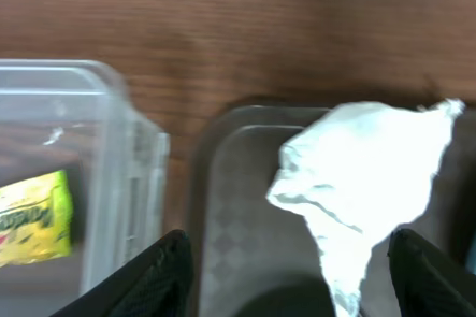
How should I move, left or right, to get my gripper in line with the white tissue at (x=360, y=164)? right
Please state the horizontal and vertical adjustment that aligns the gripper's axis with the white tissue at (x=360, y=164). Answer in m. right: 0.046, then down: 0.047
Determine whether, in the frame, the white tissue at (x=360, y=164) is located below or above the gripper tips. above
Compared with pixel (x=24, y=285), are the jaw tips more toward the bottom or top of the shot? top
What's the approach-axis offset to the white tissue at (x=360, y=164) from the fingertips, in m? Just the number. 0.115
